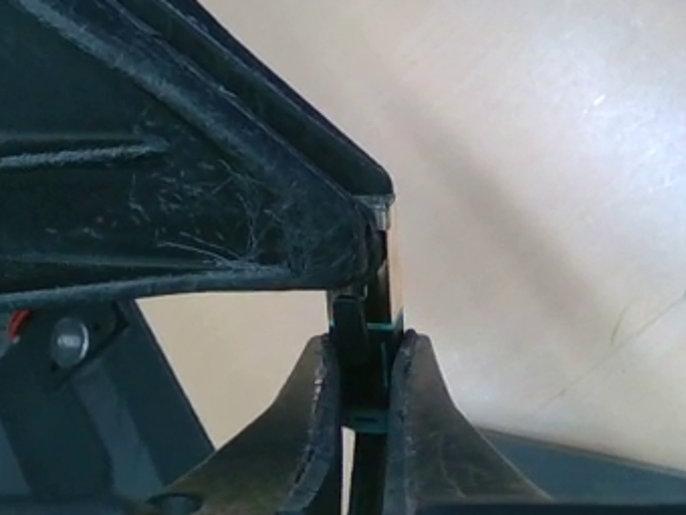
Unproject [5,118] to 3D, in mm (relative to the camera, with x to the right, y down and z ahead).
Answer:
(-51, -21, 125)

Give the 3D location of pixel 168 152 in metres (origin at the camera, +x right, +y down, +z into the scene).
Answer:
(-0.026, -0.016, 0.123)

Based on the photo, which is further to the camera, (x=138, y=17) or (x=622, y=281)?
(x=622, y=281)

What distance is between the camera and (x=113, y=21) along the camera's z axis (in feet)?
0.386

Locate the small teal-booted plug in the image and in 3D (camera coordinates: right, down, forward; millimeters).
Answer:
[380, 348], at (6, 15, 133)

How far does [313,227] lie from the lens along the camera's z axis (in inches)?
4.91

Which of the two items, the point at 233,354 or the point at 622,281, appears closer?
the point at 622,281

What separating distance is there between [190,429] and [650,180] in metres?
0.280

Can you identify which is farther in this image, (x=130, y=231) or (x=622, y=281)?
(x=622, y=281)

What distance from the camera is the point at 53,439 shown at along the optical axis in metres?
0.501

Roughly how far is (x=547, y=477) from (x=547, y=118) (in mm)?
168

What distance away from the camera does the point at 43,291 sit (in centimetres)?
13.4

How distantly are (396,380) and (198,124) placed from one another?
4.8 cm

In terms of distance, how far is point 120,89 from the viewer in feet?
0.394

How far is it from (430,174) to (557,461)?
0.153 m

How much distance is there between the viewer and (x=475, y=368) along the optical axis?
38.0cm

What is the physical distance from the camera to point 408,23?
424mm

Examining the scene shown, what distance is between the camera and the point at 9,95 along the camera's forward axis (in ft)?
0.405
